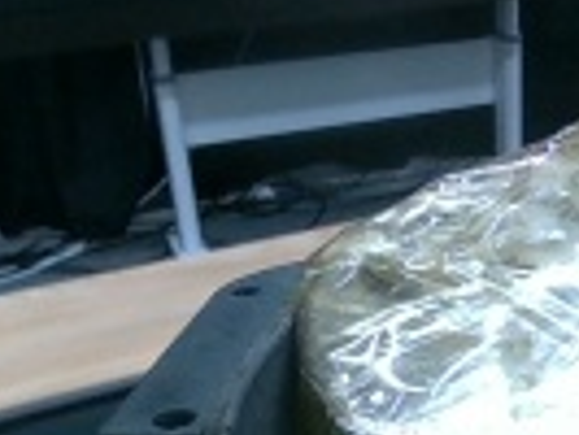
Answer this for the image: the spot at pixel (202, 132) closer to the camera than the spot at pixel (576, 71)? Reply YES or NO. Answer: YES.
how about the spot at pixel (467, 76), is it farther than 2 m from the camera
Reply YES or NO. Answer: NO.
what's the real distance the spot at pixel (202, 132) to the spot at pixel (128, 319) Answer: 1.05 m.
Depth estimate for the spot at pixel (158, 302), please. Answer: 0.41 m.
